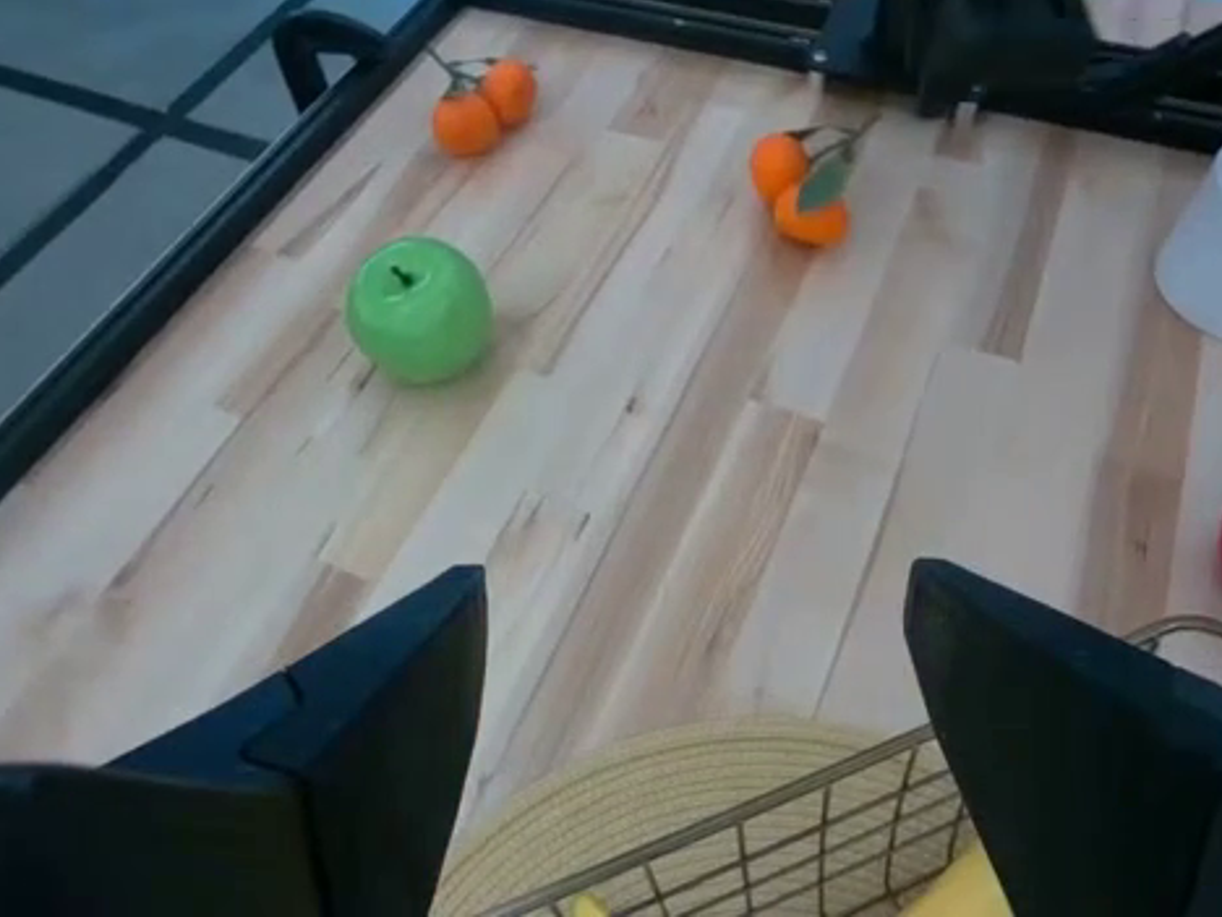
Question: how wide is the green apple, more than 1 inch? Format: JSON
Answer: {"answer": true}

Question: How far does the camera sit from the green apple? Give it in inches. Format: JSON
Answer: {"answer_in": 17.3}

